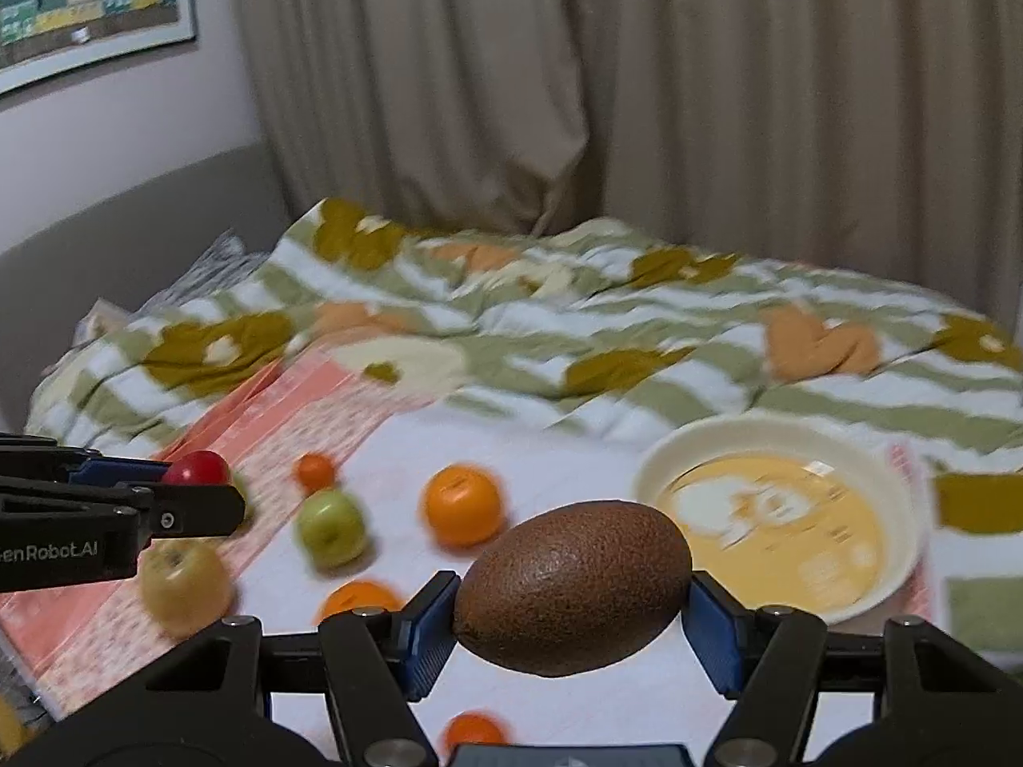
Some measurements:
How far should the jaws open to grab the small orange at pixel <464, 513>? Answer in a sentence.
It measures about 5.3 centimetres.
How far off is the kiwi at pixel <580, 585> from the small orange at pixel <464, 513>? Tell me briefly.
Around 27.2 centimetres.
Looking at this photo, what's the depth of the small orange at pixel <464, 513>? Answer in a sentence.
Its depth is about 38.4 centimetres.
